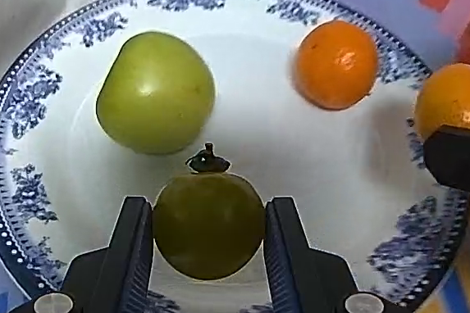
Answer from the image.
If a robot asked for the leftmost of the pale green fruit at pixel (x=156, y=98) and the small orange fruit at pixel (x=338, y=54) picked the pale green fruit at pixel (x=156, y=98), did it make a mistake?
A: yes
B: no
B
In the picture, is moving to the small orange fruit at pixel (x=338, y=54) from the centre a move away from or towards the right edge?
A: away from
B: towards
B
